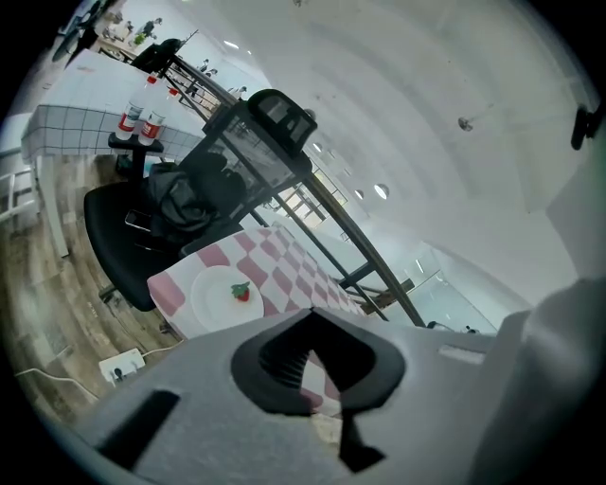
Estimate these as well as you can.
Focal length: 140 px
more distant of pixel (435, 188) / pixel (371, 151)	pixel (371, 151)
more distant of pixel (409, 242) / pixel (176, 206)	pixel (409, 242)
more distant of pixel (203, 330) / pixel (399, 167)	pixel (399, 167)
